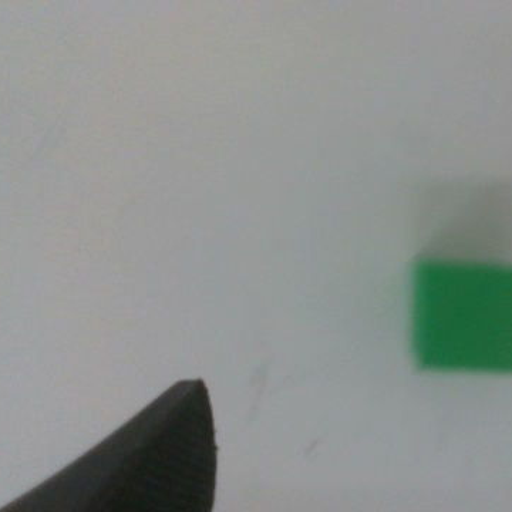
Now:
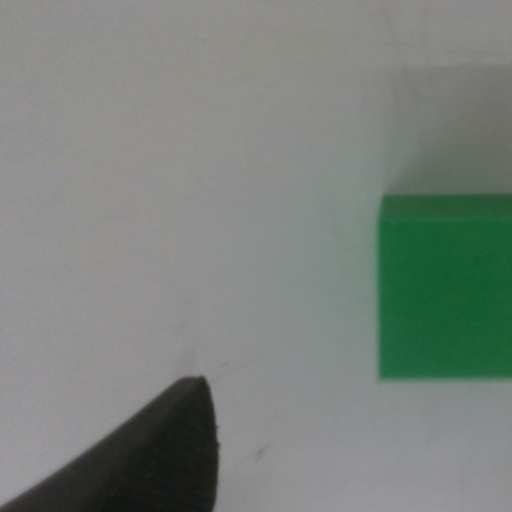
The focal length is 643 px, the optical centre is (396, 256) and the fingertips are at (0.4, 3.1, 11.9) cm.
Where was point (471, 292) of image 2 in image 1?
[481, 309]
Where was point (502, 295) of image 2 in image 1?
[502, 312]
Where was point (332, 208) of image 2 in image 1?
[376, 265]
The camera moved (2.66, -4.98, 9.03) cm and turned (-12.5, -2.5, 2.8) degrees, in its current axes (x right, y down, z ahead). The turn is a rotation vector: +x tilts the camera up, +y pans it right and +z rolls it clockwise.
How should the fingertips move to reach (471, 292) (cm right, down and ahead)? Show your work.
Match in image 1: (481, 309)
Lens distortion: small
With the camera's turn undone = (481, 309) rotated by (12.5, 2.5, -2.8) degrees = (510, 163)
Shift in y = 163 - 292 = -129 px
Pixels from centre = 163 - 256 = -93 px
Depth = (focal length × move down - pixels from centre × move ahead) / shift = (643 × (-4.98) - (-93) × 9.03) / (-129) = (-3202.14 - (-839.79)) / (-129) = -2362.35 / (-129) = 18.3 cm
Right of the camera = (x - centre x) × depth / focal length = (471 - 396) × 18.3 / 643 = 2.1 cm
Down from the camera = (y - centre y) × depth / focal length = (292 - 256) × 18.3 / 643 = 1.0 cm
From the fingertips = (right, down, depth) - fingertips = (2.1, 1.0, 18.3) - (0.4, 3.1, 11.9) = (1.7, -2.1, 6.4) cm
Between the fingers? no
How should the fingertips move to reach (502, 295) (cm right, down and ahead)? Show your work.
Match in image 1: (502, 312)
Lens distortion: small
With the camera's turn undone = (502, 312) rotated by (12.5, 2.5, -2.8) degrees = (531, 165)
Shift in y = 165 - 295 = -130 px
Pixels from centre = 165 - 256 = -91 px
Depth = (focal length × move down - pixels from centre × move ahead) / shift = (643 × (-4.98) - (-91) × 9.03) / (-130) = (-3202.14 - (-821.73)) / (-130) = -2380.41 / (-130) = 18.3 cm
Right of the camera = (x - centre x) × depth / focal length = (502 - 396) × 18.3 / 643 = 3.0 cm
Down from the camera = (y - centre y) × depth / focal length = (295 - 256) × 18.3 / 643 = 1.1 cm
From the fingertips = (right, down, depth) - fingertips = (3.0, 1.1, 18.3) - (0.4, 3.1, 11.9) = (2.6, -2.0, 6.4) cm
Between the fingers? no
